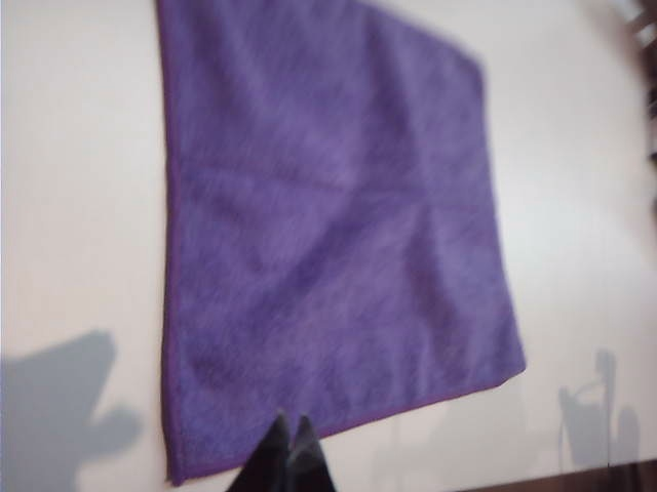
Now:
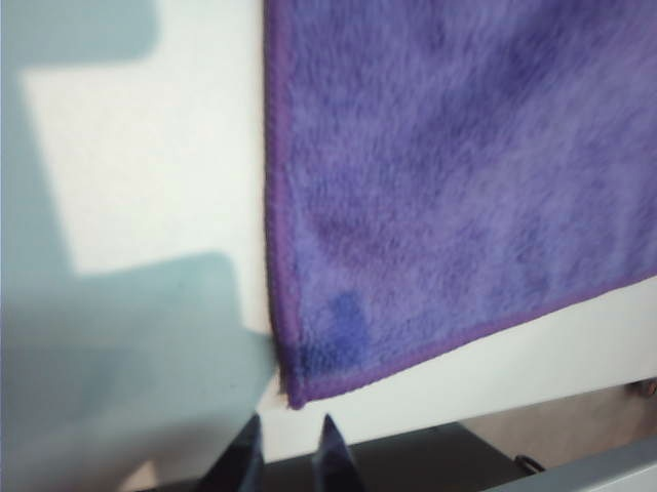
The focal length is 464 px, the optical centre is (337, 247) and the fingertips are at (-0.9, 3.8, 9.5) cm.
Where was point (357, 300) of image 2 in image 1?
[219, 412]
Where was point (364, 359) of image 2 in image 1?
[224, 452]
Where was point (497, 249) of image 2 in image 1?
[310, 380]
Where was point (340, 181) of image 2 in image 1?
[206, 337]
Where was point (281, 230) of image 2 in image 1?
[171, 364]
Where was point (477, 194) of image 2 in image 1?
[289, 344]
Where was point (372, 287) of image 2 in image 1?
[228, 403]
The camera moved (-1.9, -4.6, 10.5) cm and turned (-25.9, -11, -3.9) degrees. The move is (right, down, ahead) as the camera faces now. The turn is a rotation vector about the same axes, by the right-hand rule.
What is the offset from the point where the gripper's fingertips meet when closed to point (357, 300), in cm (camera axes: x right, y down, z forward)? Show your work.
In image 1: (219, 412)
Lens distortion: small
Without the rotation = (219, 412) rotated by (25.9, 11, 3.9) degrees = (312, 189)
Shift in y = 189 - 300 = -111 px
Pixels from centre = 189 - 247 = -58 px
Depth = (focal length * move down - pixels from centre * move ahead) / shift = (464 * (-4.6) - (-58) * 10.5) / (-111) = (-2134.4 - (-609)) / (-111) = -1525.4 / (-111) = 13.7 cm
Right of the camera = (x - centre x) * depth / focal length = (357 - 337) * 13.7 / 464 = 0.6 cm
Down from the camera = (y - centre y) * depth / focal length = (300 - 247) * 13.7 / 464 = 1.6 cm
From the fingertips = (right, down, depth) - fingertips = (0.6, 1.6, 13.7) - (-0.9, 3.8, 9.5) = (1.5, -2.2, 4.2) cm
Is that point where the fingertips would close? no
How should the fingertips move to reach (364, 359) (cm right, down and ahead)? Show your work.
In image 1: (224, 452)
Lens distortion: small
Without the rotation = (224, 452) rotated by (25.9, 11, 3.9) degrees = (317, 223)
Shift in y = 223 - 359 = -136 px
Pixels from centre = 223 - 247 = -24 px
Depth = (focal length * move down - pixels from centre * move ahead) / shift = (464 * (-4.6) - (-24) * 10.5) / (-136) = (-2134.4 - (-252)) / (-136) = -1882.4 / (-136) = 13.8 cm
Right of the camera = (x - centre x) * depth / focal length = (364 - 337) * 13.8 / 464 = 0.8 cm
Down from the camera = (y - centre y) * depth / focal length = (359 - 247) * 13.8 / 464 = 3.3 cm
From the fingertips = (right, down, depth) - fingertips = (0.8, 3.3, 13.8) - (-0.9, 3.8, 9.5) = (1.7, -0.5, 4.3) cm
Is that point where the fingertips would close? no
